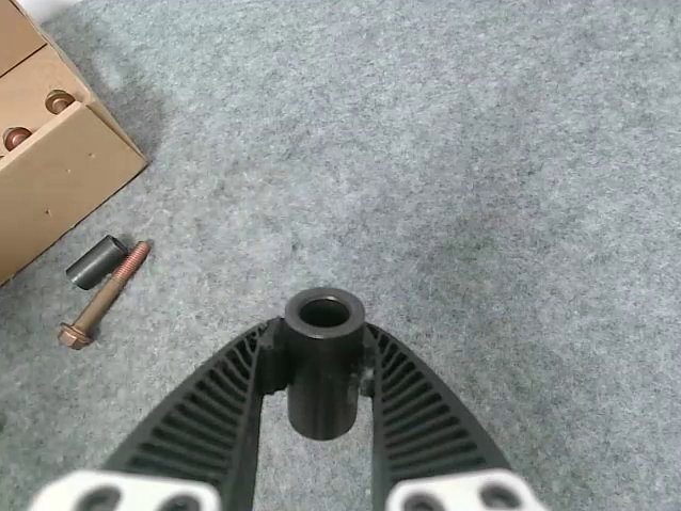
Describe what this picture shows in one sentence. A gripper holds a dark hollow cylinder above a grey felt-like surface, with a rusty-looking bolt, another dark tube and part of a brown box off to the left.
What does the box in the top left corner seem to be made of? It seems to be made of cardboard.
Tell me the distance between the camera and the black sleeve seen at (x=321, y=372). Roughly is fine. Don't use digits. One hundred seventeen millimetres.
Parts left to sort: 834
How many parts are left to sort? There are 834 parts left to sort.
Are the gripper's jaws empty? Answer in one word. No
